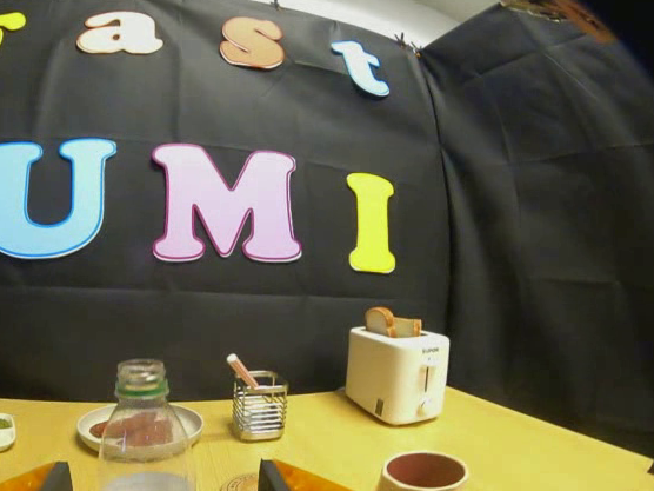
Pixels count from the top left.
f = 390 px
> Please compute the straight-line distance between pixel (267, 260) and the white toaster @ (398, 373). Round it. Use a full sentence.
In the real scene, pixel (267, 260) and the white toaster @ (398, 373) are separated by 42 cm, point to point.
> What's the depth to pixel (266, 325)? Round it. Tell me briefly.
Pixel (266, 325) lies at roughly 84 cm from the camera.
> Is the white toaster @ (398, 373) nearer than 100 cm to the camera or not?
yes
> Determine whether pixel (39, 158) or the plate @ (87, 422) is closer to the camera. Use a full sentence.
Of the plate @ (87, 422) and pixel (39, 158), the one nearer the lens is the plate @ (87, 422).
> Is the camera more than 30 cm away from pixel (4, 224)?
yes
